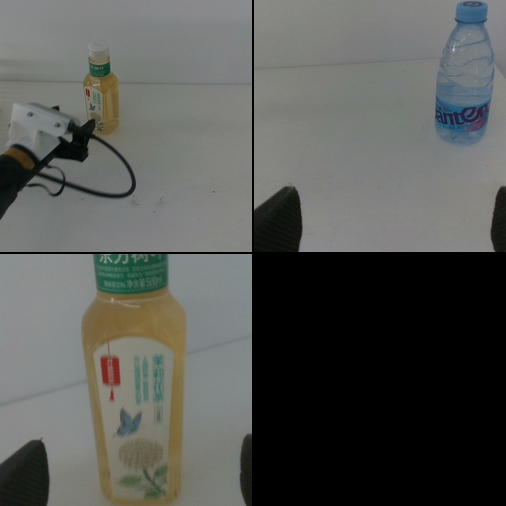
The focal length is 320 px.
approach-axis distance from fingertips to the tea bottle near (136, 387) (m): 0.06
